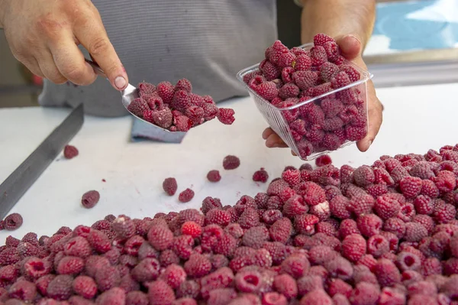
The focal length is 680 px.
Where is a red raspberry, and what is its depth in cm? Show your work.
Location: (353, 247)
Endpoints: (351, 261), (356, 234)
Size in pixels = sqrt((356 - 351)^2 + (261 - 234)^2) = 27 px
Real size: about 2.2 cm
Distance from the camera = focal length * real size / size in pixels = 680 * 2.2 / 27 = 55.4 cm
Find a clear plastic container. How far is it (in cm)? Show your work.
Location: (302, 117)
Endpoints: (264, 117), (366, 115)
Size in pixels = sqrt((366 - 264)^2 + (117 - 115)^2) = 102 px
Real size: about 10.3 cm
Distance from the camera = focal length * real size / size in pixels = 680 * 10.3 / 102 = 68.7 cm
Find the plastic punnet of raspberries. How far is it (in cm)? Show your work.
Location: (317, 84)
Endpoints: (271, 46), (352, 141)
Size in pixels = sqrt((352 - 271)^2 + (141 - 46)^2) = 125 px
Real size: about 12.6 cm
Distance from the camera = focal length * real size / size in pixels = 680 * 12.6 / 125 = 68.5 cm
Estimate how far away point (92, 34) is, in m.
0.680
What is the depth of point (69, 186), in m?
0.807
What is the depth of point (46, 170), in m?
0.841
